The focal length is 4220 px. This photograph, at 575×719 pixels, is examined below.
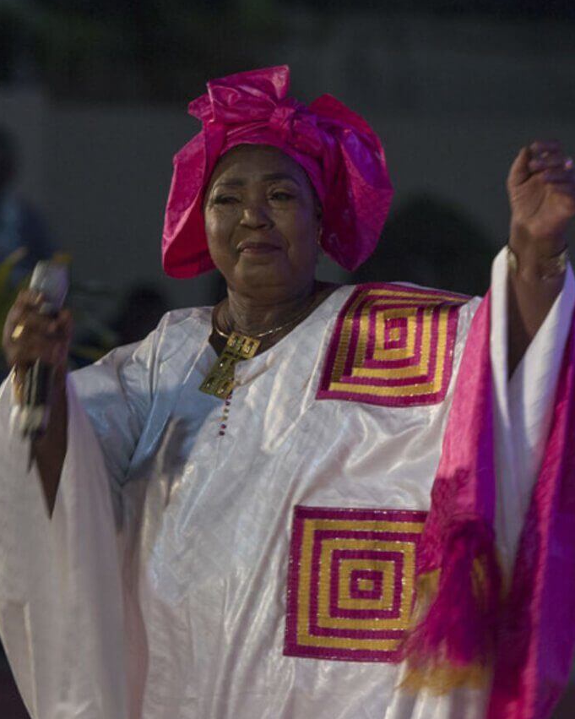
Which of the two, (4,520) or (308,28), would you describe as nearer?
(4,520)

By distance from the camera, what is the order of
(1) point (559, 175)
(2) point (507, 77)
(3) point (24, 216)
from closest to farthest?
(1) point (559, 175) → (3) point (24, 216) → (2) point (507, 77)

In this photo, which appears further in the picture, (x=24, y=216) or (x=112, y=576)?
(x=24, y=216)

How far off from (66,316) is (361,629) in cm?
84

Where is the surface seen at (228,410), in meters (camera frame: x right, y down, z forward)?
(-0.12, 0.10, 8.53)

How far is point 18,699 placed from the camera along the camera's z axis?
1696 cm

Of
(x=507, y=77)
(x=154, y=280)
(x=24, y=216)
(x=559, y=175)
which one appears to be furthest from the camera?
(x=507, y=77)

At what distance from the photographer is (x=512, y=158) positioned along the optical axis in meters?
24.9

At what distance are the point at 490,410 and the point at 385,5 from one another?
24538 mm

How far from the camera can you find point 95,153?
78.6ft

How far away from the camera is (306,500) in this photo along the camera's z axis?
26.9ft

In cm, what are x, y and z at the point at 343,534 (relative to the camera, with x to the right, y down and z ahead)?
(11, 34, 817)

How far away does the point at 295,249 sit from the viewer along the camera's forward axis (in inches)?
335

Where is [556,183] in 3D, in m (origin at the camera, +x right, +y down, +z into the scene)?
(0.47, -0.30, 7.30)

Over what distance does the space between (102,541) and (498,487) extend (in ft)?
3.73

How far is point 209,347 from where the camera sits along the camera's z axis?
884 cm

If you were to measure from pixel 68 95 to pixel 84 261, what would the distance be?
776 cm

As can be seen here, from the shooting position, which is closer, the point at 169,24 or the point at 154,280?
the point at 154,280

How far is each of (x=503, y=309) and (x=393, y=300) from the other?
3.08 ft

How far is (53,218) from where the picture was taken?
23.2m

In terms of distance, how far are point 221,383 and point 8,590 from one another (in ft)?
2.01

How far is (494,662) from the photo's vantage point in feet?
24.8

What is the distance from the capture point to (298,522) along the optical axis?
8.19m
